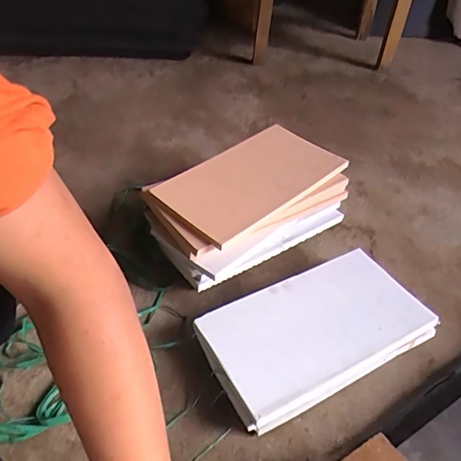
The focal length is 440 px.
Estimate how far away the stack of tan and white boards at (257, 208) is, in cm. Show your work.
Endpoints: (164, 251), (348, 162)
Physical size ≈ 32.6 cm
Size in pixels = √((348 − 164)² + (251 − 162)²) = 204 px
Depth = focal length × physical size ÷ size in pixels = 440 × 32.6 ÷ 204 = 70.3 cm
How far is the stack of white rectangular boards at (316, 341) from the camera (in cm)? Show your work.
Endpoints: (222, 388), (402, 285)
Physical size ≈ 27.4 cm
Size in pixels = √((402 − 222)² + (388 − 285)²) = 207 px
Depth = focal length × physical size ÷ size in pixels = 440 × 27.4 ÷ 207 = 58.2 cm
